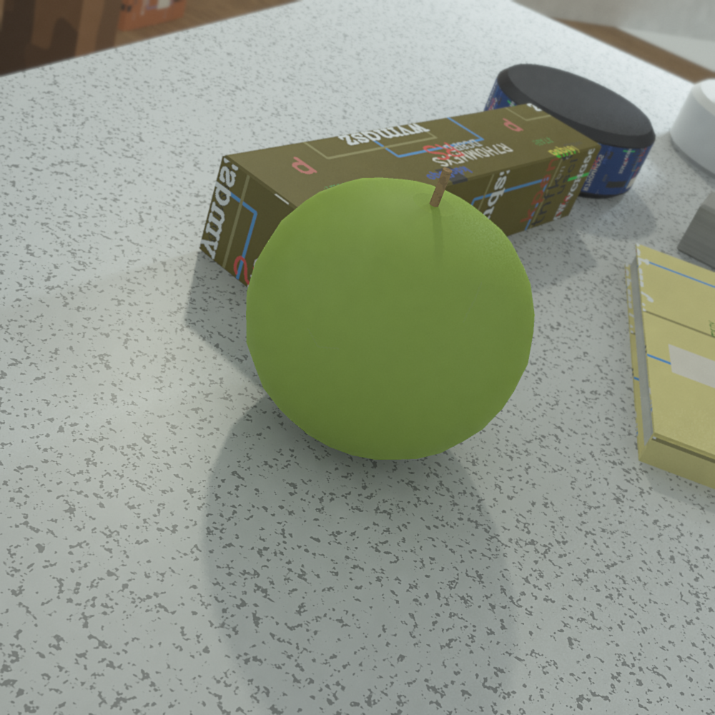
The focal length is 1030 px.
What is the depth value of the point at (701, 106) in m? 0.589
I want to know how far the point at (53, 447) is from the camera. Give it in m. 0.260
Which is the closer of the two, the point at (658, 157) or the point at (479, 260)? point at (479, 260)
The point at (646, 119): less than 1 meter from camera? Yes
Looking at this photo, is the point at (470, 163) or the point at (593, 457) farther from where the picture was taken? point at (470, 163)
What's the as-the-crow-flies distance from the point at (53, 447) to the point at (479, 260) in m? 0.117
